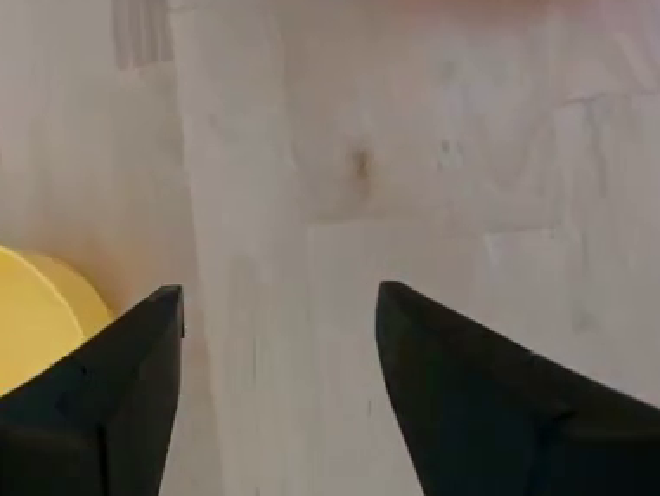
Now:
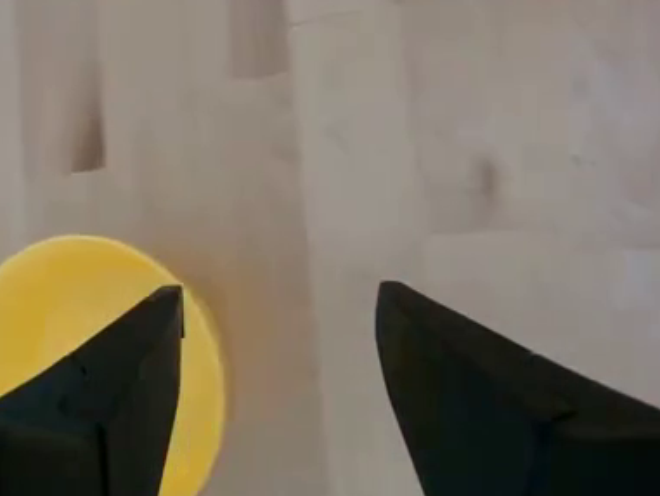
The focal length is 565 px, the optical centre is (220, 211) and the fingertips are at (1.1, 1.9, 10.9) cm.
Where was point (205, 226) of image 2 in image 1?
[94, 217]
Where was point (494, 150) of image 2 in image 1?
[367, 137]
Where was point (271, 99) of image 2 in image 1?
[152, 91]
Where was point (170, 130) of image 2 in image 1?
[59, 121]
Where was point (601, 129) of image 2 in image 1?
[467, 115]
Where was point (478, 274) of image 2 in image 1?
[353, 261]
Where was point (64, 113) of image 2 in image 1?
out of view
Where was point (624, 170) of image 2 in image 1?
[488, 156]
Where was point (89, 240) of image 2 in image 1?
out of view
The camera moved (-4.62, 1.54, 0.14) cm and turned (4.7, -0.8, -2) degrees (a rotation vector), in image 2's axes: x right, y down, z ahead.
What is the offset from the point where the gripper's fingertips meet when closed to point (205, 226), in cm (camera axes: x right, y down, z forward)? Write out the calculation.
Match in image 1: (94, 217)
Lens distortion: small
With the camera's turn undone = (94, 217) rotated by (-4.7, 0.8, 2) degrees = (101, 259)
Disparity in x = 101 − 205 = -104 px
Pixels from centre = 101 − 220 = -119 px
Depth = (focal length × move right − pixels from centre × move ahead) ÷ disparity = (565 × (-4.62) − (-119) × 0.14) ÷ (-104) = (-2610.3 − (-16.66)) ÷ (-104) = -2593.64 ÷ (-104) = 24.9 cm
Right of the camera = (x − centre x) × depth ÷ focal length = (205 − 220) × 24.9 ÷ 565 = -0.7 cm
Down from the camera = (y − centre y) × depth ÷ focal length = (226 − 211) × 24.9 ÷ 565 = 0.7 cm
Offset = (right, down, depth) − fingertips = (-0.7, 0.7, 24.9) − (1.1, 1.9, 10.9) = (-1.8, -1.2, 14.0) cm
Between the fingers? no
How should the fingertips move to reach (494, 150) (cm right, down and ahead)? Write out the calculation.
Match in image 1: (367, 137)
Lens distortion: small
With the camera's turn undone = (367, 137) rotated by (-4.7, 0.8, 2) degrees = (376, 189)
Disparity in x = 376 − 494 = -118 px
Pixels from centre = 376 − 220 = 156 px
Depth = (focal length × move right − pixels from centre × move ahead) ÷ disparity = (565 × (-4.62) − 156 × 0.14) ÷ (-118) = (-2610.3 − 21.84) ÷ (-118) = -2632.14 ÷ (-118) = 22.3 cm
Right of the camera = (x − centre x) × depth ÷ focal length = (494 − 220) × 22.3 ÷ 565 = 10.8 cm
Down from the camera = (y − centre y) × depth ÷ focal length = (150 − 211) × 22.3 ÷ 565 = -2.4 cm
Offset = (right, down, depth) − fingertips = (10.8, -2.4, 22.3) − (1.1, 1.9, 10.9) = (9.7, -4.3, 11.4) cm
Between the fingers? no
